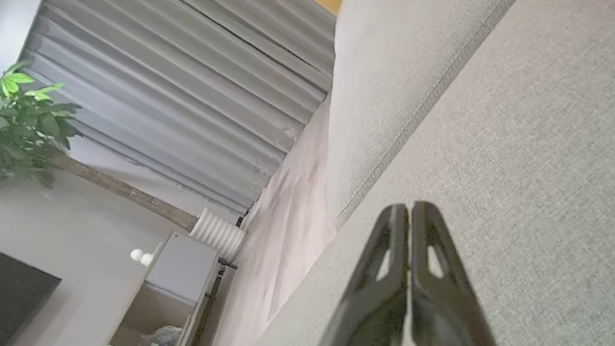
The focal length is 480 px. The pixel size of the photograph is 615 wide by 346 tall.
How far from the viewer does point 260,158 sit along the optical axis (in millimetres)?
4184

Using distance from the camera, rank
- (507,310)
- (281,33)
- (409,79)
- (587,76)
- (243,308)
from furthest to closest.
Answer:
(281,33), (243,308), (409,79), (587,76), (507,310)

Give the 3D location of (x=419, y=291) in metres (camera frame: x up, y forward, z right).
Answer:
(-0.020, 0.077, 0.018)

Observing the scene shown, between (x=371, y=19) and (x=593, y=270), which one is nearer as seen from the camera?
(x=593, y=270)

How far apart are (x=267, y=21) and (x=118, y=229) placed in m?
1.82

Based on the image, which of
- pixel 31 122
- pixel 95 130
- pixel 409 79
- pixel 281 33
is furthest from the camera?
pixel 95 130

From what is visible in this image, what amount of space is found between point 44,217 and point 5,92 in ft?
2.70

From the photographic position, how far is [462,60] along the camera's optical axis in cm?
57.3

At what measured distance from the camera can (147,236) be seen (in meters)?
3.62

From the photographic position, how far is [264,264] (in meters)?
2.61

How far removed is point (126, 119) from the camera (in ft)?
13.56

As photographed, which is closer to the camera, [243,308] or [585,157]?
[585,157]

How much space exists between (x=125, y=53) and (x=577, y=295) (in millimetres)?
4112

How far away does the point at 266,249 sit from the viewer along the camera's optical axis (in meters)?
2.78

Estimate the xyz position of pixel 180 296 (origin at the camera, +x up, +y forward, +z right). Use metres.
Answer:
(-0.709, 2.903, -0.708)

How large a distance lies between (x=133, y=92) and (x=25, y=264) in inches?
63.48

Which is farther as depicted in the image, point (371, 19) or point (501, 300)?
point (371, 19)

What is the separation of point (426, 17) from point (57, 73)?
12.918ft

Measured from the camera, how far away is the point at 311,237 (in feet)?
6.75

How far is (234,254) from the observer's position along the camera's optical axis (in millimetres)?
3636

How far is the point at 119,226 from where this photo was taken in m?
3.58

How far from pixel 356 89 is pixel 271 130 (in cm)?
323.4

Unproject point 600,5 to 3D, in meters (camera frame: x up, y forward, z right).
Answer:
(0.097, 0.246, 0.165)
